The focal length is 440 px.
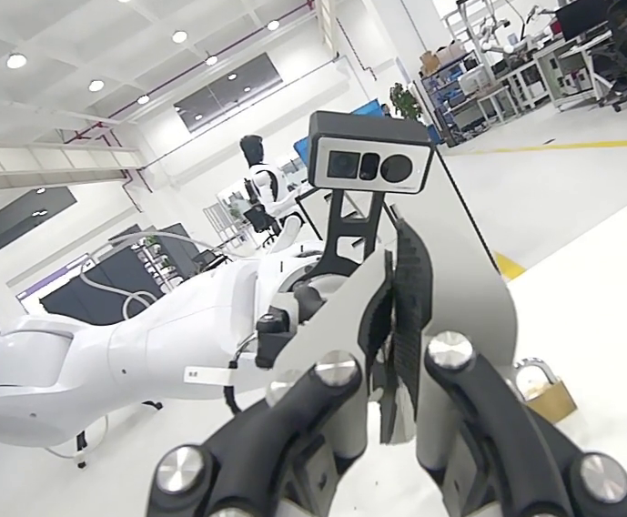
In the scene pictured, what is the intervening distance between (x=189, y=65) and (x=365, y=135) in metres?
7.122

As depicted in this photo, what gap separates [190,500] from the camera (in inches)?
2.69

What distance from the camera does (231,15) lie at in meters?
6.178

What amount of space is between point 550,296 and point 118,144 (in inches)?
284.60

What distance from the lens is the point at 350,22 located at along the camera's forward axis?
6.231 meters

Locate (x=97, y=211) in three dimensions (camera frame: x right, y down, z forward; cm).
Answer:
(-294.4, -66.8, 643.1)

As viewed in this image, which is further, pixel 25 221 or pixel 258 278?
pixel 25 221

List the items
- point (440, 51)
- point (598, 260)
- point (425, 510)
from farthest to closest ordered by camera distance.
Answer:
point (440, 51) > point (598, 260) > point (425, 510)

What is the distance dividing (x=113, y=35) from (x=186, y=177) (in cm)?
197.5

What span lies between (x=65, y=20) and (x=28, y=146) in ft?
6.769

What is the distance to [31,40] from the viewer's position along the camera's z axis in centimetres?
486.9

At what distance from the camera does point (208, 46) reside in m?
6.506

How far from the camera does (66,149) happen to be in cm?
647.8

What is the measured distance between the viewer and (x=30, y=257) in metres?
6.168

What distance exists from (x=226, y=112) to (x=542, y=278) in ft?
21.456

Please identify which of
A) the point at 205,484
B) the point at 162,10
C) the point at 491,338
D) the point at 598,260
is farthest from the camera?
the point at 162,10

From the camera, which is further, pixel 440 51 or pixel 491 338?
pixel 440 51

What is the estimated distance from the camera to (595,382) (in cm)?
34.6

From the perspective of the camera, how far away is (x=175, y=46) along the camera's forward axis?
626.1 centimetres

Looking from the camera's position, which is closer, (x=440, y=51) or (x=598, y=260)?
(x=598, y=260)

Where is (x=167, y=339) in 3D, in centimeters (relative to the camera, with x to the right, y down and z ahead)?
(-12.0, 6.8, 39.1)

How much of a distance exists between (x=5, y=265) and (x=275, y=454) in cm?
722.7

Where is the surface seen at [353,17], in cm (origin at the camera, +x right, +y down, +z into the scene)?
(62.0, -352.0, 621.5)
